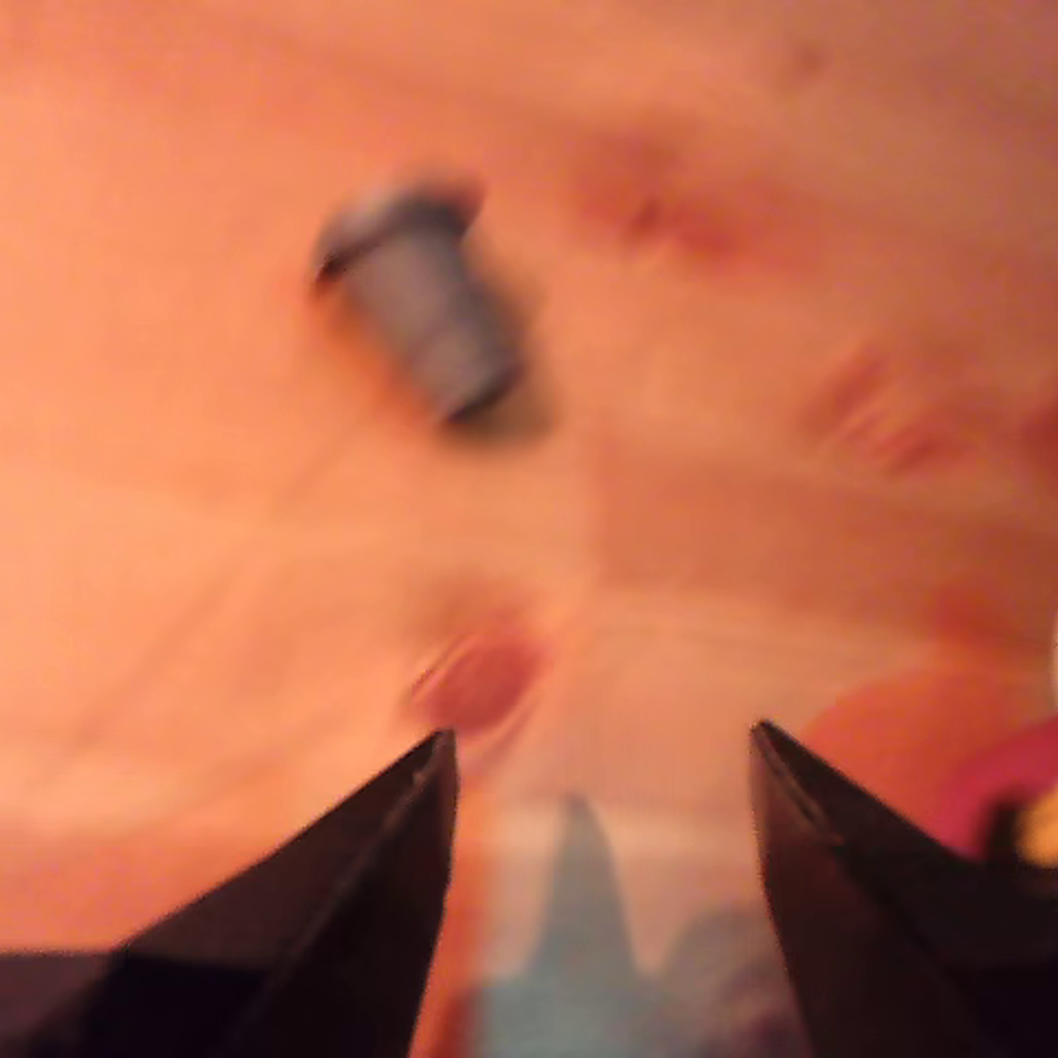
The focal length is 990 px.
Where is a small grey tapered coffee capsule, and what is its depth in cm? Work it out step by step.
Location: (393, 252)
Endpoints: (384, 195), (448, 420)
Span in pixels = sqrt((448 - 384)**2 + (420 - 195)**2) = 234 px
True span ~ 4.6 cm
Depth = focal length * true span / span in pixels = 990 * 4.6 / 234 = 19.5 cm
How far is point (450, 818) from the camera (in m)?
0.121
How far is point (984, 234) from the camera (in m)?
0.329
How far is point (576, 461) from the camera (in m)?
0.229
